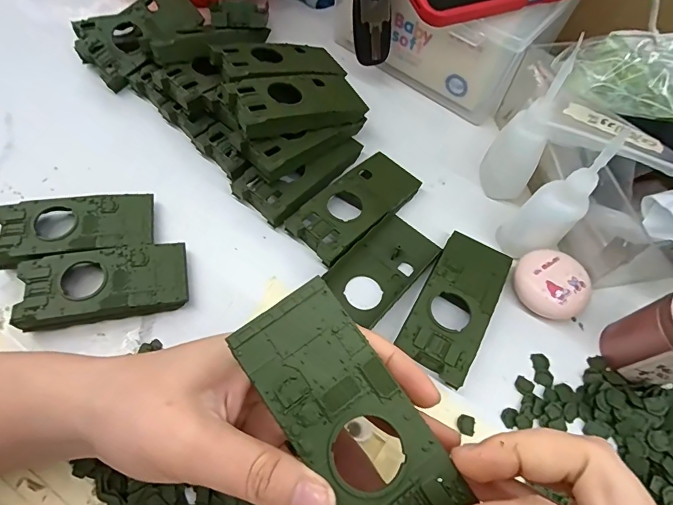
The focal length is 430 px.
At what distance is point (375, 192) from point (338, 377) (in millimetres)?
188

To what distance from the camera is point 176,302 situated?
277 millimetres

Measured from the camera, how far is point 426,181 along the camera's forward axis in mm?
354

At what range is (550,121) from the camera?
293 mm

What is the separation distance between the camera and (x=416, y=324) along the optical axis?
0.896ft

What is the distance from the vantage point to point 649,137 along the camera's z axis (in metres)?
0.264

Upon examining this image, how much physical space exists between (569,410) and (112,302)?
293mm

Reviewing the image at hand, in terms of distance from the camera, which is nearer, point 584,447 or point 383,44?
point 584,447

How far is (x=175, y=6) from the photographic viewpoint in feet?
1.247

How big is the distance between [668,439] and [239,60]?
0.376 m

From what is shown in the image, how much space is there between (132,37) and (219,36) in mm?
106

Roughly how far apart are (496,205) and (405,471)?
9.67 inches

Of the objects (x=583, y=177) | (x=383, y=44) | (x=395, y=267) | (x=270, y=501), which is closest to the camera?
(x=270, y=501)

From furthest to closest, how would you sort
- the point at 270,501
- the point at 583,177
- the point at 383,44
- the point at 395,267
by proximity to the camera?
the point at 383,44
the point at 395,267
the point at 583,177
the point at 270,501

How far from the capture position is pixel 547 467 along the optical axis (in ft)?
0.501

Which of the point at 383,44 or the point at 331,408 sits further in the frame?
the point at 383,44

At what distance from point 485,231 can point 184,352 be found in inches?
9.74

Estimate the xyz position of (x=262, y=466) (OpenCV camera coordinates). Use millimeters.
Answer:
(-26, 75, 150)

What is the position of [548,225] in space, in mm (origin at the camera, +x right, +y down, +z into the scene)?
(141, -18, 294)

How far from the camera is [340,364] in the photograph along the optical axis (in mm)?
165

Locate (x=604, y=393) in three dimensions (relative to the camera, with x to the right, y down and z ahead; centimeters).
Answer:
(16.5, 8.7, 27.5)

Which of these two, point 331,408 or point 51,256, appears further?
point 51,256

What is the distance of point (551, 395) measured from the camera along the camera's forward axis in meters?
0.277
